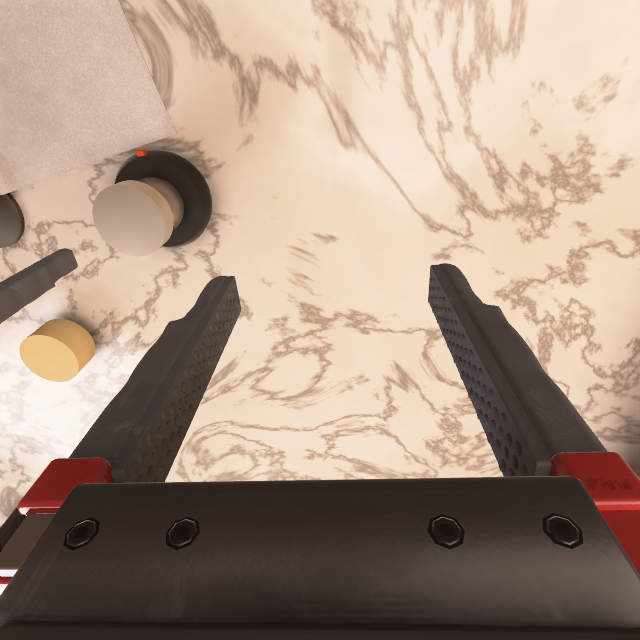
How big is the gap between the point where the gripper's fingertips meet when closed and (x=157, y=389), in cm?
8.7

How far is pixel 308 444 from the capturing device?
2.840 ft

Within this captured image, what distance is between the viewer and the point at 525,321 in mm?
690

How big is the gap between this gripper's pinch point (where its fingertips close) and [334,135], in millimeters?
459

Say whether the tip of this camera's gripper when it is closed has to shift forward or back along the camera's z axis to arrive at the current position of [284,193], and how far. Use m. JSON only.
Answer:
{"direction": "forward", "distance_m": 0.430}

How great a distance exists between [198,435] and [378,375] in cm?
42.2

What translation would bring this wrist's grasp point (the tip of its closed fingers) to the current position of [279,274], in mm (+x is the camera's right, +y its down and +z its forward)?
(-74, -63, 497)

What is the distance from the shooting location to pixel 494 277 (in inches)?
25.63

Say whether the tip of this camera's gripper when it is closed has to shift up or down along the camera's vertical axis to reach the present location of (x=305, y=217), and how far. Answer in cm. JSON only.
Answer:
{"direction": "up", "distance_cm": 14.7}

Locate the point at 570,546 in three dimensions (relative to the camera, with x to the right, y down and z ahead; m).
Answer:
(0.032, 0.029, 0.050)

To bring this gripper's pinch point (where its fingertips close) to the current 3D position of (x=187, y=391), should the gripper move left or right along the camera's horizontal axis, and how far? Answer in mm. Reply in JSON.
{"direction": "left", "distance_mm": 43}

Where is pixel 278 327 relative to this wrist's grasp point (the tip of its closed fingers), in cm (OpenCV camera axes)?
(-8.1, 2.7, 55.0)

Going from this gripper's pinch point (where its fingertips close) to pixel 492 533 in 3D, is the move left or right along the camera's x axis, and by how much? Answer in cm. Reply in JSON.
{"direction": "right", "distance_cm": 1.8}

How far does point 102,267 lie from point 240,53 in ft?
1.332

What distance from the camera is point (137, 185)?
19.12 inches

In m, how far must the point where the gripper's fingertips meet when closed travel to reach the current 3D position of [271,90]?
0.474

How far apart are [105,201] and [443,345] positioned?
580mm

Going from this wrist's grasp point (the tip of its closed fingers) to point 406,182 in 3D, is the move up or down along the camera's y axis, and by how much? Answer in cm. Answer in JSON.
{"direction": "up", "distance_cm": 19.0}

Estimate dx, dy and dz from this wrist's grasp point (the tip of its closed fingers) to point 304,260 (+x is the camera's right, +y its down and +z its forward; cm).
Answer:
(-3.1, -8.5, 48.3)

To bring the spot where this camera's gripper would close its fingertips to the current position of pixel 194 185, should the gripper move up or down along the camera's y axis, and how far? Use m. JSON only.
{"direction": "up", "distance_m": 0.179}
